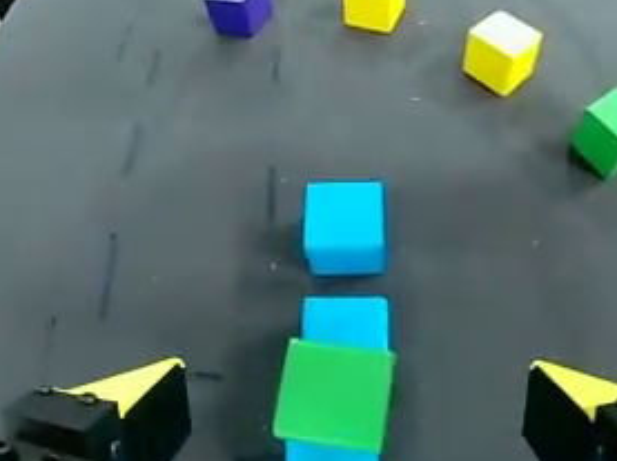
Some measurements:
After rotating the picture half a turn, is the blue cube near (341, 214) on the right or left of the yellow cube near (500, 59)?
right

If the blue cube near (341, 214) tows the purple cube near (237, 3) behind it, which way is the pair heading in the image, right or left?
right

After releasing the yellow cube near (500, 59), which way in the camera image should the wrist move to get to the purple cube near (237, 3), right or left?
left

